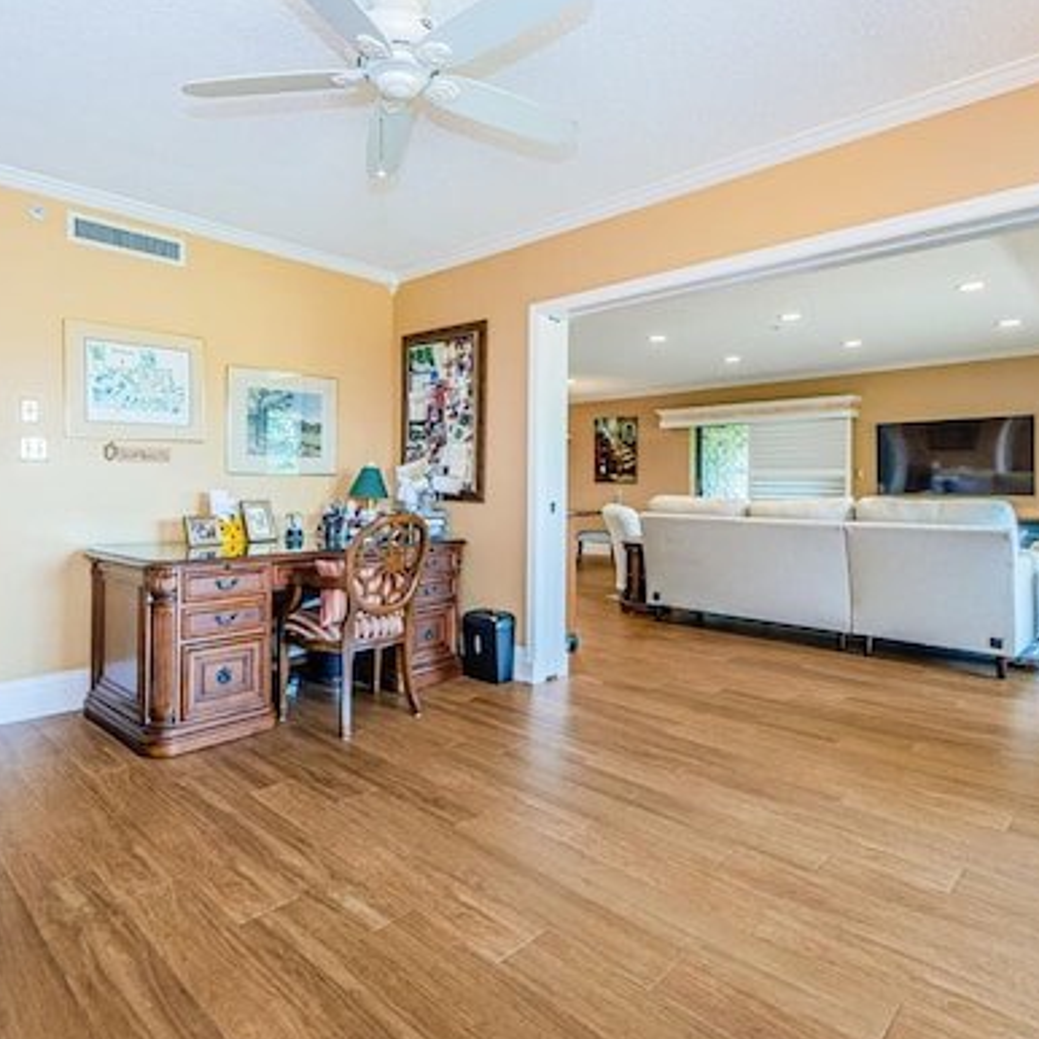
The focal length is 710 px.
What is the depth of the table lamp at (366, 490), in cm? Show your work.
Edges: (369, 462), (369, 513)
Real size ≈ 30.2 cm
Size in pixels = 513 − 462 = 51 px
Distance from the camera = focal length × real size / size in pixels = 710 × 30.2 / 51 = 420.4 cm
